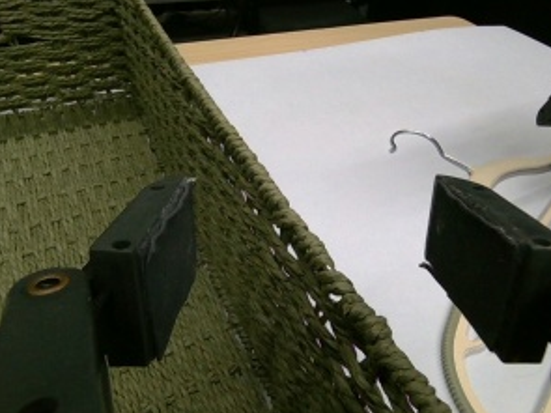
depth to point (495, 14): 41.8 inches.
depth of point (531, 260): 2.8 inches.
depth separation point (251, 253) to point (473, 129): 9.5 inches.
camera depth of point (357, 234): 11.7 inches.
